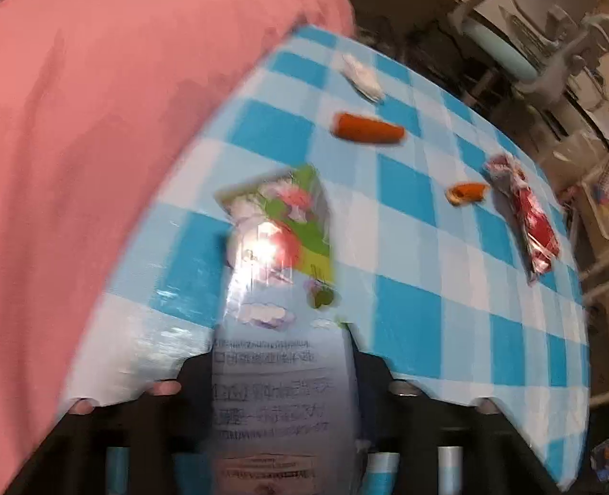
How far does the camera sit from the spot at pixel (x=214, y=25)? 7.7 inches.
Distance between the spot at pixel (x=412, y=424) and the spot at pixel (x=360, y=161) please 7.1 inches.
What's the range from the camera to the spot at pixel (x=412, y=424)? 2.4 inches.
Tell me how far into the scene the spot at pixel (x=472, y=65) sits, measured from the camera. 47.1 inches.
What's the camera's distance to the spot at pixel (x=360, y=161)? 8.2 inches.
